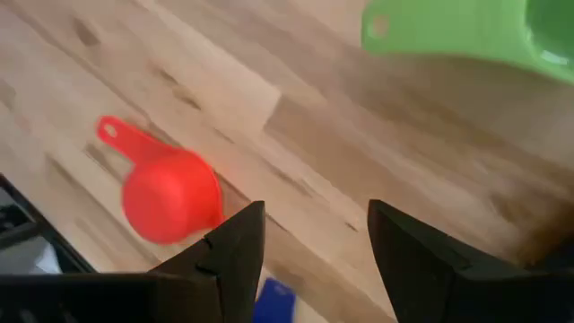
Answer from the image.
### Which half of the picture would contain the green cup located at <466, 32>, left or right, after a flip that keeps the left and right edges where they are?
right

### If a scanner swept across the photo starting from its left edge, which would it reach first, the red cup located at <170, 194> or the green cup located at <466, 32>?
the red cup

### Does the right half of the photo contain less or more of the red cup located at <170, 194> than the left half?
less

